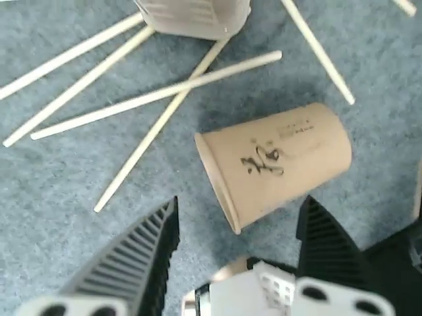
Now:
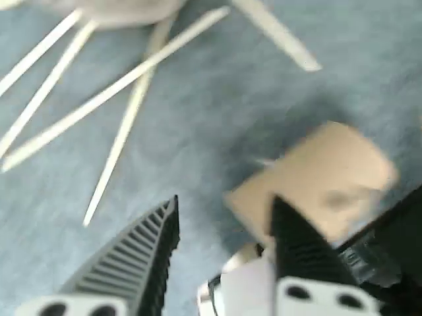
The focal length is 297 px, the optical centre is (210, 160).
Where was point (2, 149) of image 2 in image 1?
[30, 126]
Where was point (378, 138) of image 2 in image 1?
[373, 181]
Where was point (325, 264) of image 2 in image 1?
on the gripper
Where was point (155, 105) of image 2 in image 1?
[187, 114]
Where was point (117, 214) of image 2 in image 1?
[127, 207]
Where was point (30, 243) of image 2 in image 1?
[34, 220]
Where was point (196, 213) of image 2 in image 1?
[201, 219]
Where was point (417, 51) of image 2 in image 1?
out of view
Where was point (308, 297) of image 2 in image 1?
on the gripper
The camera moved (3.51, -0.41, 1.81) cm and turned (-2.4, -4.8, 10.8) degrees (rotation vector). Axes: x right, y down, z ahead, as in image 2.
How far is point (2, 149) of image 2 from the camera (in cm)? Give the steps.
Same point in image 1: (30, 126)
Lens distortion: small
With the camera's turn undone = (30, 126) rotated by (2.4, 4.8, -10.8) degrees = (58, 146)
Parallax in x = 58 - 2 = 56 px
Pixels from centre = 58 - 210 = -152 px
Depth = (focal length * move right - pixels from centre * move ahead) / parallax = (297 * 3.51 - (-152) * 1.81) / 56 = (1042.47 - (-275.12)) / 56 = 1317.59 / 56 = 23.5 cm
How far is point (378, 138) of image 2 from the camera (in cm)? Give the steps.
Same point in image 1: (373, 181)
Lens distortion: small
With the camera's turn undone = (373, 181) rotated by (2.4, 4.8, -10.8) degrees = (407, 134)
Parallax in x = 407 - 378 = 29 px
Pixels from centre = 407 - 210 = 197 px
Depth = (focal length * move right - pixels from centre * move ahead) / parallax = (297 * 3.51 - 197 * 1.81) / 29 = (1042.47 - 356.57) / 29 = 685.9 / 29 = 23.7 cm
